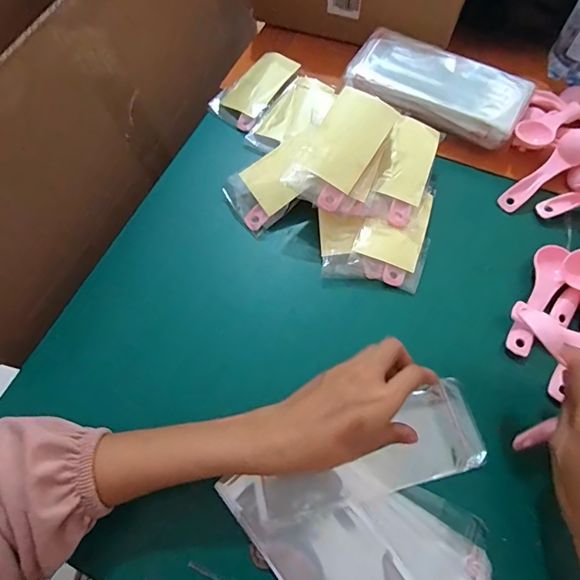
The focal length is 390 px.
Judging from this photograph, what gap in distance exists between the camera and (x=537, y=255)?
1.206 ft

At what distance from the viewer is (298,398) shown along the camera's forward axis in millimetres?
286

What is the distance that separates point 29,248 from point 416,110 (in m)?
0.421

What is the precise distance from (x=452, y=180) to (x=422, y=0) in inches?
15.57

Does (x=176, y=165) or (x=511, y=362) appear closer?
(x=511, y=362)

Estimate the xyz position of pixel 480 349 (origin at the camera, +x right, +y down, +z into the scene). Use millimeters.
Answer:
(169, 53, 350)

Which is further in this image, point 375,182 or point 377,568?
point 375,182

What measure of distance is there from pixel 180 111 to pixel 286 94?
0.489ft

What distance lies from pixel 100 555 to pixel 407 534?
0.224m

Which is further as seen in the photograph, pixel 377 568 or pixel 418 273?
pixel 418 273

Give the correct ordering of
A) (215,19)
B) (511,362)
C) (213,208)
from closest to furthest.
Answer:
(511,362), (213,208), (215,19)

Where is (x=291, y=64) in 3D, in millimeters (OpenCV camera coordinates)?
(2, -266, 465)

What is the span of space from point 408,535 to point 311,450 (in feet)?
0.342

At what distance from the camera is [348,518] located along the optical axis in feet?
0.962

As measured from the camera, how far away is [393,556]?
27.9 cm

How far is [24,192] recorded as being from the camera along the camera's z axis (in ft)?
1.193

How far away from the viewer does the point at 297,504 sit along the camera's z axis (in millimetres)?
301

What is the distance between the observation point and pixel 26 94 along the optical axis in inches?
13.09

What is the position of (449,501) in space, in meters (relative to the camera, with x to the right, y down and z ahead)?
(0.121, 0.161, 0.299)

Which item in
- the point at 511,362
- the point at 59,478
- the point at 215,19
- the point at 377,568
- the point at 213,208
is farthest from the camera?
the point at 215,19

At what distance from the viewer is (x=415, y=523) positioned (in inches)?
11.46

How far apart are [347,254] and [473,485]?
0.216 m

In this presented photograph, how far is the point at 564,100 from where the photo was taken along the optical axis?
446mm
